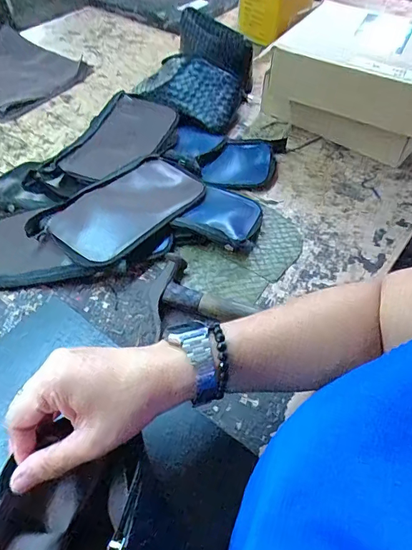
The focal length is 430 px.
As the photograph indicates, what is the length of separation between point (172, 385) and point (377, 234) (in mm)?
422

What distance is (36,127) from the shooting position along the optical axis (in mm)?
763

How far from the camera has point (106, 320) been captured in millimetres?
493

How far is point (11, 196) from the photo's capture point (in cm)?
60.2

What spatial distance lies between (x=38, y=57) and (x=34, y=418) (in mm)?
882

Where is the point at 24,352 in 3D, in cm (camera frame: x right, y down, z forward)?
(-18.7, 7.9, 44.0)

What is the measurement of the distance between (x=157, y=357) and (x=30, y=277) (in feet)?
0.905

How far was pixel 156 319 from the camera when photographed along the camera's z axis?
48.7 centimetres

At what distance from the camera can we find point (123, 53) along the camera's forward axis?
963mm

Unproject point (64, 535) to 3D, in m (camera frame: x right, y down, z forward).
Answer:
(-0.091, 0.168, 0.276)

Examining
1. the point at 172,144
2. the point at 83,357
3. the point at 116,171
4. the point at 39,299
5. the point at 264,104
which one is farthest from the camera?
the point at 264,104

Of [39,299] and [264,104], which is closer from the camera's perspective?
[39,299]

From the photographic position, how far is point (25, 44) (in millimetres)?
940

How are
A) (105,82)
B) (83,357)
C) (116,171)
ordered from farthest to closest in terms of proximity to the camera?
(105,82) → (116,171) → (83,357)

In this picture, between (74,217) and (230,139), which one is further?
(230,139)

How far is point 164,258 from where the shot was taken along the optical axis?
1.788 feet

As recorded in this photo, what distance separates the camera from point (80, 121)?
76.3cm

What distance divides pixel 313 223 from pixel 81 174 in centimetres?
33.8

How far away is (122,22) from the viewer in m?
1.096

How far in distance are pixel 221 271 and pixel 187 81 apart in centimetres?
39.8

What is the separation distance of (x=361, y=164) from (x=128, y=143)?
0.385 meters

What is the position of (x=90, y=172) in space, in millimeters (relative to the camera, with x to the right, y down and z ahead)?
(-166, -146, 613)

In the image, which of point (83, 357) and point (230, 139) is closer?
point (83, 357)
